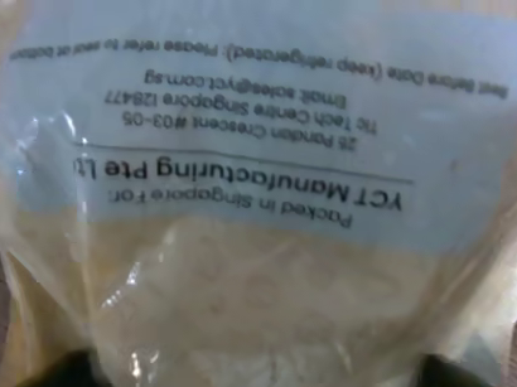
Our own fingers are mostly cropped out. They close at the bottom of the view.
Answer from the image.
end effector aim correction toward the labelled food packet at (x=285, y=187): 0.6 centimeters right, 4.4 centimeters up
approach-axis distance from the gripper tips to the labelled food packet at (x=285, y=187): 0.5 centimeters
